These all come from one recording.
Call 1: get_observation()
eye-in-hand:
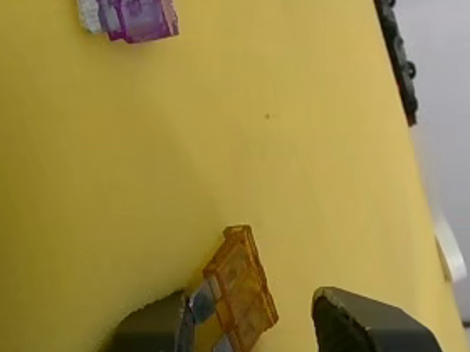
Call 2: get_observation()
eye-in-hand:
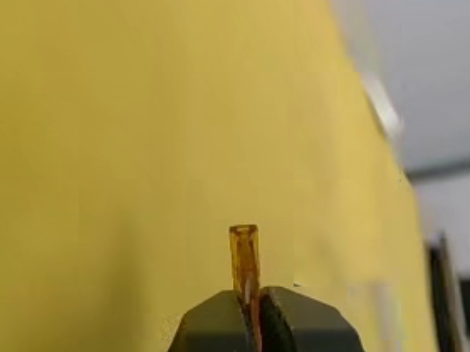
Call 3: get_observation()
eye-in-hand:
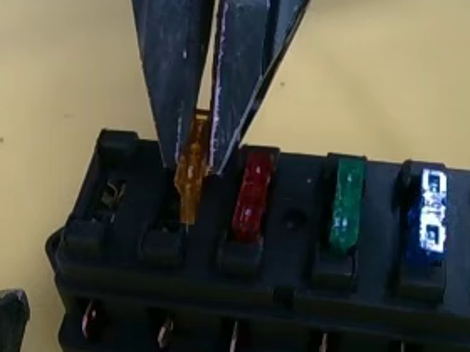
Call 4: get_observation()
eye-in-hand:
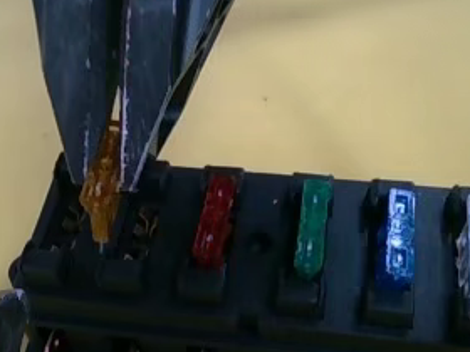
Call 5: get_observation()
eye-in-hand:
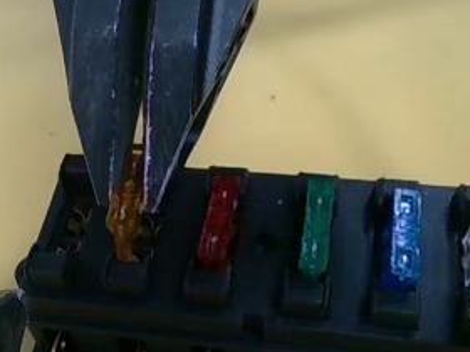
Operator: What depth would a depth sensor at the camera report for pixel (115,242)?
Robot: From the lens, pixel (115,242) is about 12.3 centimeters away.
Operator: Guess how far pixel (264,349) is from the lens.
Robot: From where the picture was taken, pixel (264,349) is about 11.8 centimeters away.
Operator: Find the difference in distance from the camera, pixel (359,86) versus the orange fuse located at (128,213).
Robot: In this image, pixel (359,86) is behind the orange fuse located at (128,213) by roughly 7.4 centimeters.
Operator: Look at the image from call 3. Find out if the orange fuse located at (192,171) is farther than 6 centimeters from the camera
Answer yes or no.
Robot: yes
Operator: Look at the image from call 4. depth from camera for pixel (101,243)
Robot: The distance from the camera to pixel (101,243) is 12.0 centimeters.
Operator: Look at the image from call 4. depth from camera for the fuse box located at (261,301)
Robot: Seen from the camera, the fuse box located at (261,301) lies at a depth of 11.7 centimeters.
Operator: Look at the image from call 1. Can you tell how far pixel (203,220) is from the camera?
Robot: The camera depth at pixel (203,220) is 10.7 centimeters.
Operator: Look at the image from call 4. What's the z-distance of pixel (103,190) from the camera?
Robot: Seen from the camera, pixel (103,190) lies at a depth of 11.2 centimeters.
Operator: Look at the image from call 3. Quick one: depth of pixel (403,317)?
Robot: The range from the camera to pixel (403,317) is 11.9 centimeters.
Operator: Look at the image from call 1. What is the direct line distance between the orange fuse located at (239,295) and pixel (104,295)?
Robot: The straight-line distance between the orange fuse located at (239,295) and pixel (104,295) is 3.4 centimeters.
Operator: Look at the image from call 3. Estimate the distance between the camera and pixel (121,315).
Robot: Seen from the camera, pixel (121,315) lies at a depth of 13.5 centimeters.
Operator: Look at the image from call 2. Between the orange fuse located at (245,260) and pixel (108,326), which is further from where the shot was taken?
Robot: For pixel (108,326) versus the orange fuse located at (245,260), the deeper object is pixel (108,326).
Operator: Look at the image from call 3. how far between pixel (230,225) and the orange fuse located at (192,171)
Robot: The real-world distance between pixel (230,225) and the orange fuse located at (192,171) is approximately 1.3 centimeters.
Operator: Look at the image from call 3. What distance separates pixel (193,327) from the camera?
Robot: Pixel (193,327) is at a depth of 13.2 centimeters.
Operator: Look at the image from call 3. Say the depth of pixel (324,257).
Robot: Seen from the camera, pixel (324,257) lies at a depth of 12.1 centimeters.
